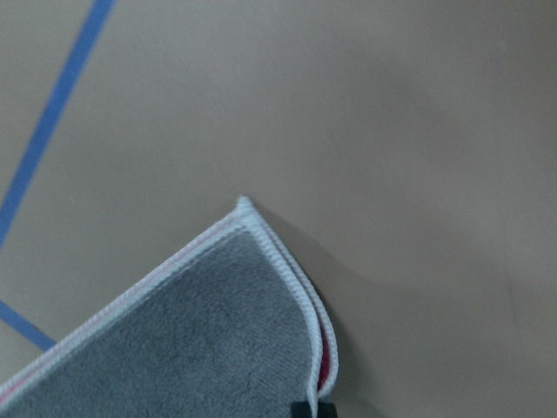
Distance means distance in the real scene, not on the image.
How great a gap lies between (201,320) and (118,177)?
0.268ft

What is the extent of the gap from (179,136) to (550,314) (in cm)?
18.2

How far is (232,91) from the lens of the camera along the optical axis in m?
0.183

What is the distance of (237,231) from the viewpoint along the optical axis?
0.188 metres

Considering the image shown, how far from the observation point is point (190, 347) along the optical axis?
0.650ft

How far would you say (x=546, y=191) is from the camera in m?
0.163

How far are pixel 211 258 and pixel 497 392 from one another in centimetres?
14.3

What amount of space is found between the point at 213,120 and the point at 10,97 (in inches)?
4.37

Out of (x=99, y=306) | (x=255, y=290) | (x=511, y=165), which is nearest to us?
(x=511, y=165)

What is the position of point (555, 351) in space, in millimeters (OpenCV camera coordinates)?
(118, 62, 171)

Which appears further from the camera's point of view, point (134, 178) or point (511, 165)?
point (134, 178)

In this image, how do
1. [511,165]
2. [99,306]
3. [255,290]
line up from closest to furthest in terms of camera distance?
[511,165] < [255,290] < [99,306]

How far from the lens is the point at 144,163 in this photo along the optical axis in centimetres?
19.6

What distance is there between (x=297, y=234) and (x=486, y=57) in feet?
0.352

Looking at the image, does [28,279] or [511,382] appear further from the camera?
[28,279]

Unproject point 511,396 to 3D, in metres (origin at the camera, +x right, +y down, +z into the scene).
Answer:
(0.103, 0.084, 0.177)

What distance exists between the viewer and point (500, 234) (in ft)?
0.553

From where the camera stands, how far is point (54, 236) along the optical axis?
0.213 metres

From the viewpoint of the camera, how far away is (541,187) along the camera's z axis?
16.3 cm

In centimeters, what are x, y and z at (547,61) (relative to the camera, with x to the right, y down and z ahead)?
(10.5, -5.7, 15.6)

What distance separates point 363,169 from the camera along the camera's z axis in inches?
6.93

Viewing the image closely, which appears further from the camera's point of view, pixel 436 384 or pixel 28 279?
pixel 28 279

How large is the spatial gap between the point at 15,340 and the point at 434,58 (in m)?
0.262
